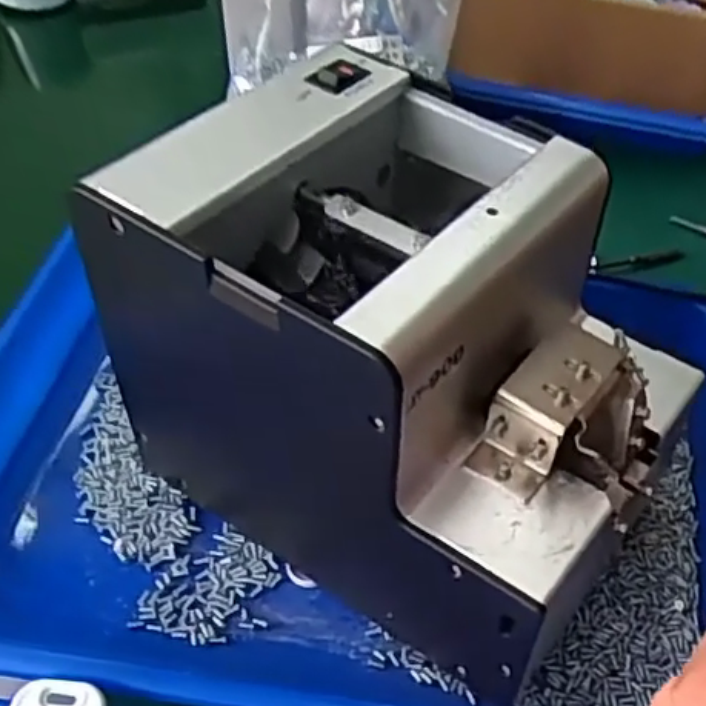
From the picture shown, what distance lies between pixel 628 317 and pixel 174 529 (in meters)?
0.229

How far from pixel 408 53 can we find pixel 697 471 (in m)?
0.271

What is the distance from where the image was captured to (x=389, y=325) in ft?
0.758

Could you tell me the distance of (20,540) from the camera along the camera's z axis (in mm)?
348

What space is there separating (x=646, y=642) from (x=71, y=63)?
0.594 m

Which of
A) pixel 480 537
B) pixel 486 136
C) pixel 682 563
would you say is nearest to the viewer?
pixel 480 537

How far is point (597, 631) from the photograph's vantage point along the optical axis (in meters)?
0.322

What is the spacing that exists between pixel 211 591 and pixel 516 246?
17.8cm

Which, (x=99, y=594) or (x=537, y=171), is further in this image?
(x=99, y=594)

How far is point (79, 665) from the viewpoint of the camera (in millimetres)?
291

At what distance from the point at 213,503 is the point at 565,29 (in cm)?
36.6

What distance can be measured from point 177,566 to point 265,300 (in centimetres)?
14.6

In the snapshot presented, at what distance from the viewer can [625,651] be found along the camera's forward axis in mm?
317

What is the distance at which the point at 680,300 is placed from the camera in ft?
1.372

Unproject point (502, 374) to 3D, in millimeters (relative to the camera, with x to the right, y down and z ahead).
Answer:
(51, 7, 293)

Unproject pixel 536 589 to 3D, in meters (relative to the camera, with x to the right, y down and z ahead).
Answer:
(0.054, 0.070, 0.248)

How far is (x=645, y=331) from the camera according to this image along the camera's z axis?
1.346 ft

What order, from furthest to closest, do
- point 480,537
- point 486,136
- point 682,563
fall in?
point 682,563, point 486,136, point 480,537

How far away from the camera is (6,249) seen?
3.085 feet

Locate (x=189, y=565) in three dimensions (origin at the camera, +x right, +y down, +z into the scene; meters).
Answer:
(-0.064, 0.084, 0.344)

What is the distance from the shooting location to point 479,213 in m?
0.264

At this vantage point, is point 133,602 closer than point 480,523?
No

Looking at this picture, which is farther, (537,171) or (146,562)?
(146,562)
